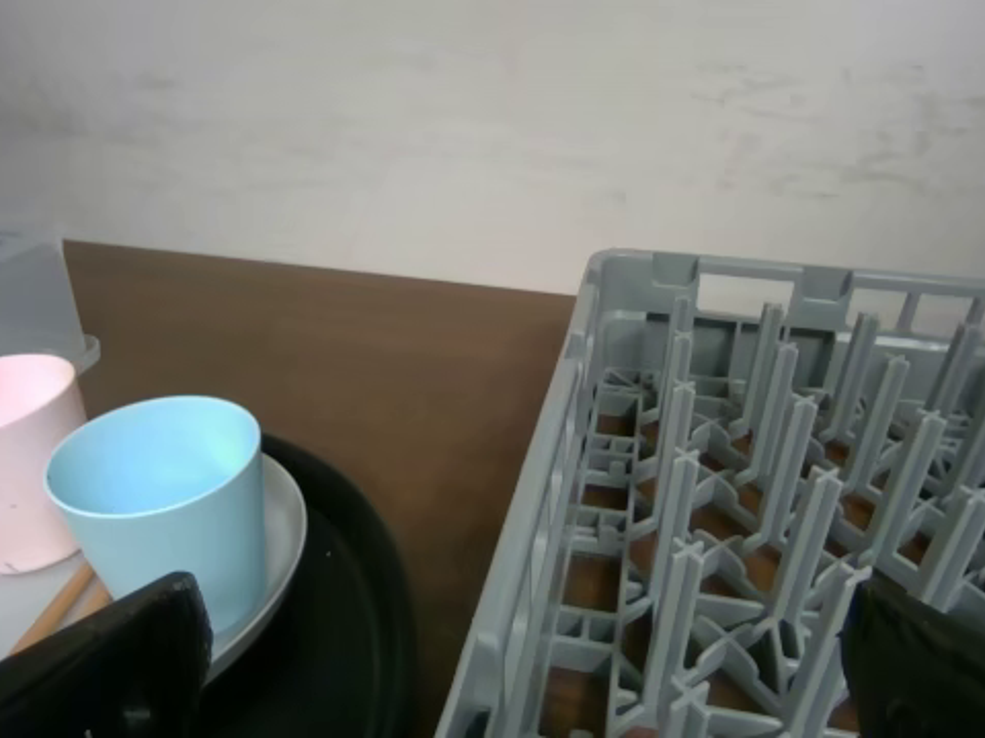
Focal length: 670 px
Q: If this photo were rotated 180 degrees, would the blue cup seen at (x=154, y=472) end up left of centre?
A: no
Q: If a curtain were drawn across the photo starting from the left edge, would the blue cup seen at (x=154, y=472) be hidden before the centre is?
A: yes
